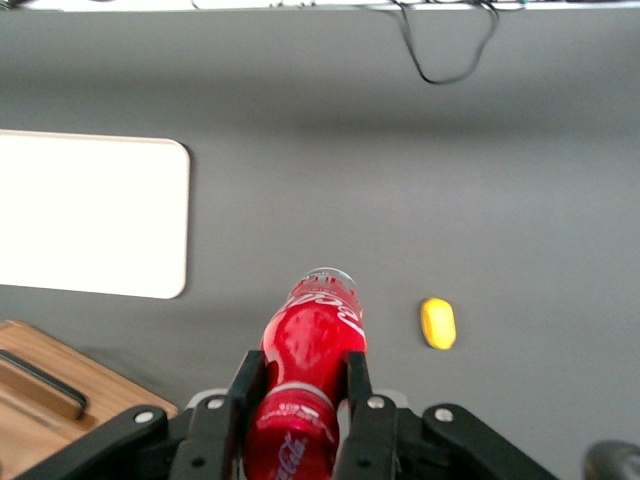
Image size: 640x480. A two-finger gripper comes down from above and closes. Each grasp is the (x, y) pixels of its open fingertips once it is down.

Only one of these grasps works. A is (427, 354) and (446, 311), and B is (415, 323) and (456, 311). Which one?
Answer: B

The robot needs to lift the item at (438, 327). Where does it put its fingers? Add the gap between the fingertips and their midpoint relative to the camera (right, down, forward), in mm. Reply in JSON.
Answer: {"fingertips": [[416, 324], [457, 319]], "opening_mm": 66, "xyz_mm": [180, 131, 618]}

